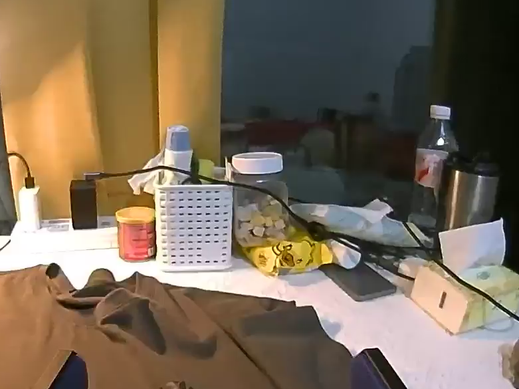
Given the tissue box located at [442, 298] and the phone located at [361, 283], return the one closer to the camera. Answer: The tissue box.
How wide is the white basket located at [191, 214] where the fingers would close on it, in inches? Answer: Approximately 3.6 inches.
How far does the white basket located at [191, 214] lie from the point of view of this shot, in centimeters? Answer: Approximately 48.9 centimeters.
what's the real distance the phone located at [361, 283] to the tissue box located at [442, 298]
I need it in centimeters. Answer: Approximately 10.8 centimeters.
